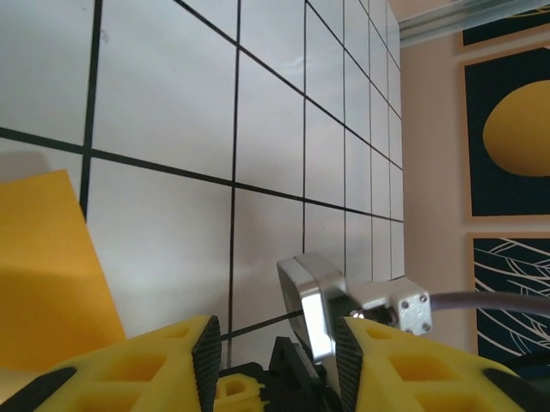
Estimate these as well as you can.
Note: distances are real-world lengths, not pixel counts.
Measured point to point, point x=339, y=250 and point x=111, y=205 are 10.6 inches apart.
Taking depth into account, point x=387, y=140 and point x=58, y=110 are 20.3 inches apart.
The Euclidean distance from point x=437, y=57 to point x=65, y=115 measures 29.9 inches.
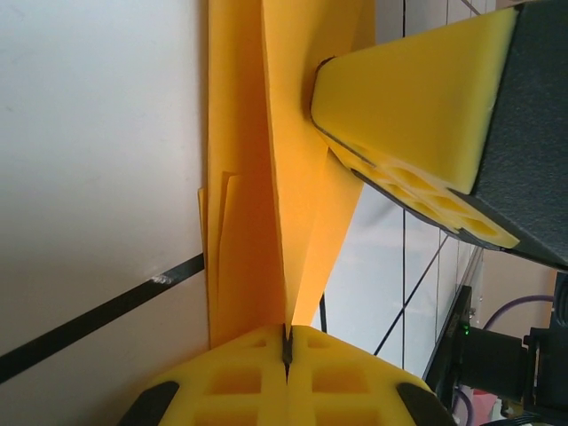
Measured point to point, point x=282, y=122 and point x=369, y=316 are 5.0 inches apart.
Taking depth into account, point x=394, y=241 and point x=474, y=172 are 5.3 inches apart.
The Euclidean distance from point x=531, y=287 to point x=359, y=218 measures 24.2 inches.
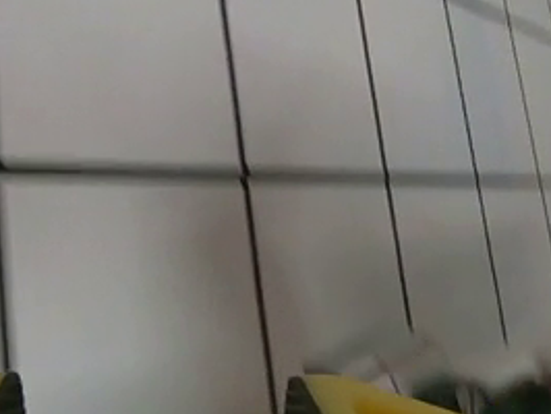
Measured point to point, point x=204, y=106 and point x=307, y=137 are 2.3 inches apart.
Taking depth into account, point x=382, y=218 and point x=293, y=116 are 2.6 inches apart.
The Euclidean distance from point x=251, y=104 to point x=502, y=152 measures 9.3 inches.
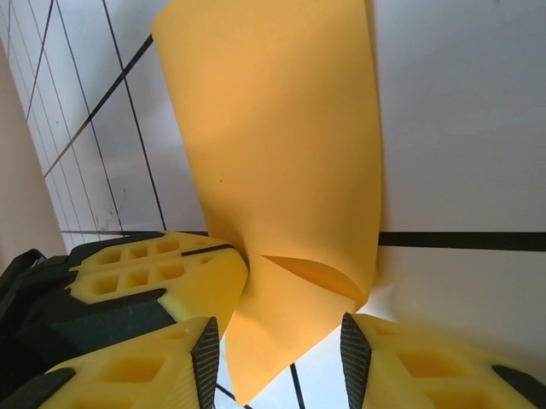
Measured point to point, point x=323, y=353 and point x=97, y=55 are 9.2 inches apart.
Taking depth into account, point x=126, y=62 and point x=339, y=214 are 6.4 inches apart.
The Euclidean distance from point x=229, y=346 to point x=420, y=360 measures 4.7 inches.
